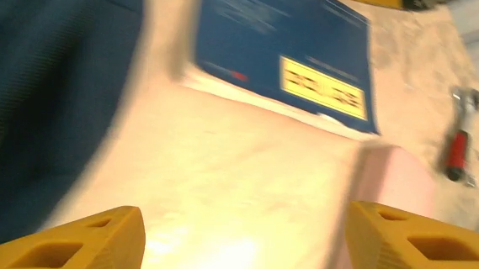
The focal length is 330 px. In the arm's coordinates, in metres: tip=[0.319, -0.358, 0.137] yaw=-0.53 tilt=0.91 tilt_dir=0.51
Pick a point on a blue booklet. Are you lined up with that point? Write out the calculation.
Blue booklet: at (274, 37)
Going straight down, the gripper lands at: (130, 205)
Error right in the image ~ 0.097 m
Error up in the image ~ 0.127 m
Image right, in the arm's axes = (cos(yaw), sin(yaw)) = (cos(-0.53), sin(-0.53)) = (0.863, -0.506)
Image up, in the arm's axes = (-sin(yaw), cos(yaw)) = (0.506, 0.863)
Move = error right * image right + error up * image up = 0.097 * (0.863, -0.506) + 0.127 * (0.506, 0.863) = (0.148, 0.061) m
New position = tip + move = (0.319, -0.358) + (0.148, 0.061) = (0.467, -0.297) m
Distance to move = sqrt(0.148**2 + 0.061**2) = 0.160 m
Lined up (within 0.02 m)? 0.160 >= 0.02, so no
